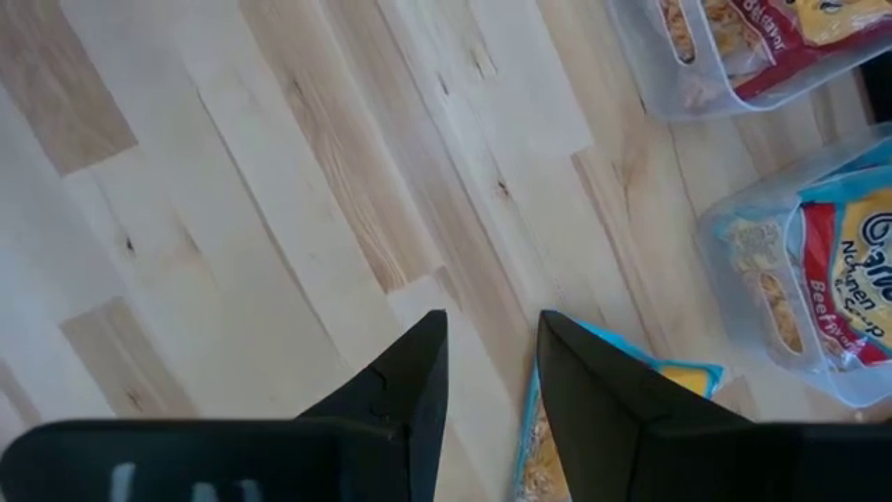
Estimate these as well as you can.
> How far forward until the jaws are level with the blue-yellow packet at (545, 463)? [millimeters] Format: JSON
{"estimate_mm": 141}
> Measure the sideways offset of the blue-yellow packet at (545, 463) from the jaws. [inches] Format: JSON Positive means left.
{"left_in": -2.1}
